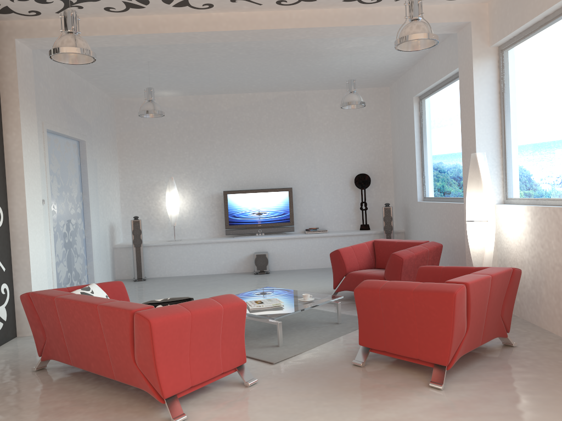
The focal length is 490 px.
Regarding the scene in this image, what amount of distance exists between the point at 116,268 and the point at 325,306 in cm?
472

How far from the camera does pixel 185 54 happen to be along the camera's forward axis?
6922 millimetres

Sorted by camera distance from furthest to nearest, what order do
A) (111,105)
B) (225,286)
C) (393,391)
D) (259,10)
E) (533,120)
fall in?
1. (111,105)
2. (225,286)
3. (259,10)
4. (533,120)
5. (393,391)

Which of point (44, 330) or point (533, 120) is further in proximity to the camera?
point (533, 120)

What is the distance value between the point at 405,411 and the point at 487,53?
13.9ft

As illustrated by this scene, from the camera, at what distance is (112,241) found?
904 cm

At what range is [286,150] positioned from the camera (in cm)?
979

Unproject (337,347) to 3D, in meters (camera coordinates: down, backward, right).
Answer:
(1.27, -4.51, 0.52)

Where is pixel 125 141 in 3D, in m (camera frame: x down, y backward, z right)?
(-1.38, -9.66, -3.09)

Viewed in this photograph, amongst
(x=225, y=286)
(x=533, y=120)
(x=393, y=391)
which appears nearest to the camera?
(x=393, y=391)

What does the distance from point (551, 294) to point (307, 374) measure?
251 centimetres

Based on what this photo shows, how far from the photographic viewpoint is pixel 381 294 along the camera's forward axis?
385 cm

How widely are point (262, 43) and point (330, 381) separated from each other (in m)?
4.64

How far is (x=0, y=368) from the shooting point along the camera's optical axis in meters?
4.39

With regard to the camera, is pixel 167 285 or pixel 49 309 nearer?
pixel 49 309

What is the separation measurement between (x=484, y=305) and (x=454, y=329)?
46 cm

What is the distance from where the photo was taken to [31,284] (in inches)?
214

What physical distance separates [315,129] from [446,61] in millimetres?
3420

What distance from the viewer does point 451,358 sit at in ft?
11.6

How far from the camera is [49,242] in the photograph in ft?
21.0

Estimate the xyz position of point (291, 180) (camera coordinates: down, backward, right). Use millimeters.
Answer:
(-614, -9815, 205)

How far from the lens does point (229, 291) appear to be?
7458 millimetres

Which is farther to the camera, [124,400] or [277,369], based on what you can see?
[277,369]
